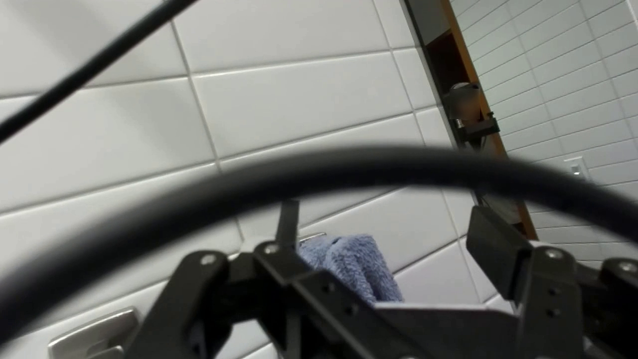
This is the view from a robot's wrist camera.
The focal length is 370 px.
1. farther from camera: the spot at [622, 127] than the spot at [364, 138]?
Yes
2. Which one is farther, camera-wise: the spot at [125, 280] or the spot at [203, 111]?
spot at [203, 111]
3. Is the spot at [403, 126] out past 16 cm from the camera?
Yes
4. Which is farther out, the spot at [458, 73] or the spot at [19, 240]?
spot at [458, 73]
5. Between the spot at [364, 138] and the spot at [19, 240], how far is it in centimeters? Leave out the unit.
29.3
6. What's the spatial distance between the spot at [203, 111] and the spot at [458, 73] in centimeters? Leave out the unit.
162.9
